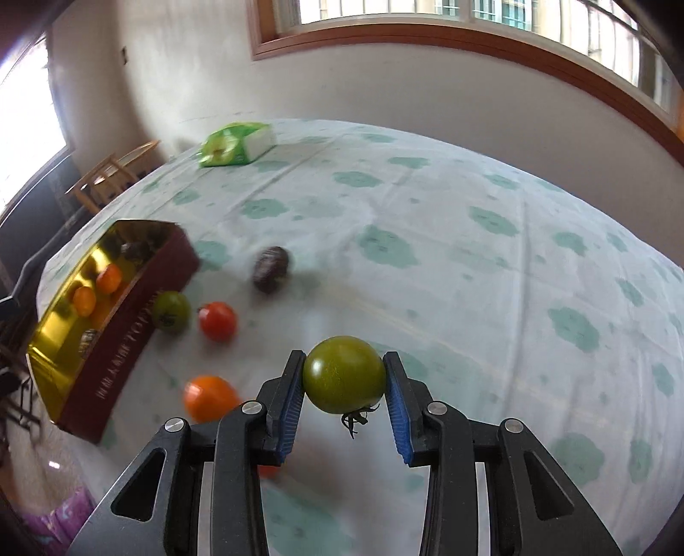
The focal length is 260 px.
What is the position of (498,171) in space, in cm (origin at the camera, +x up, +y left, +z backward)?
(20.2, -26.5, -36.0)

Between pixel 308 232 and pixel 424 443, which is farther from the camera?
pixel 308 232

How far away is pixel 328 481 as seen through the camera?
4.97 inches

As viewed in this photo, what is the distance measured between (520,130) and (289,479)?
2.594ft

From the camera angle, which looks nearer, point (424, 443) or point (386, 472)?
point (424, 443)

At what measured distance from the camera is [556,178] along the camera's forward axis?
481 millimetres

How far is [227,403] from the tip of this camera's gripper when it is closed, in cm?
7.3

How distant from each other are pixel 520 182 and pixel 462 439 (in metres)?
0.44

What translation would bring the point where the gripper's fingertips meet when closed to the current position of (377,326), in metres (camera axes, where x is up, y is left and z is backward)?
(0.009, -0.025, -0.065)

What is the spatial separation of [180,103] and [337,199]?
1680 millimetres

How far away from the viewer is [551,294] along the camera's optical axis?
0.654 feet

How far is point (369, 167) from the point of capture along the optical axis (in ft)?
1.19

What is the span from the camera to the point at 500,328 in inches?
7.23

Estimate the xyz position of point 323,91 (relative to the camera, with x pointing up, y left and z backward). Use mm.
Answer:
(669, 65, -702)

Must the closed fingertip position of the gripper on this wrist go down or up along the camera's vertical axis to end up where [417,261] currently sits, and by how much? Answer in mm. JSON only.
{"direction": "up", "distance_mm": 62}

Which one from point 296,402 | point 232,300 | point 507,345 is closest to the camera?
point 296,402

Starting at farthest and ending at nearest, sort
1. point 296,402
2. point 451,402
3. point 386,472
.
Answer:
1. point 451,402
2. point 386,472
3. point 296,402

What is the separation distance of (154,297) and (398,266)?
22.6 cm

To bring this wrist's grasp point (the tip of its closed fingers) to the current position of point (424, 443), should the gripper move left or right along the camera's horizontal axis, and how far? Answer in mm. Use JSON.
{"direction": "right", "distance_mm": 24}

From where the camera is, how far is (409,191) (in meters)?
0.31

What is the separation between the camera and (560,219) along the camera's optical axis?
276 mm

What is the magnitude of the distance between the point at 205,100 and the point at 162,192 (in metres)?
1.09

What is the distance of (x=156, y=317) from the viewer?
17.7 cm

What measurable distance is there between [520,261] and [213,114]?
4.922ft

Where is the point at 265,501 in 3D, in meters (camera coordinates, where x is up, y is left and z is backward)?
(-0.129, 0.048, -0.117)

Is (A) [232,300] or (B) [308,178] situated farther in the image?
(B) [308,178]

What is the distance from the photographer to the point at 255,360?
0.593 ft
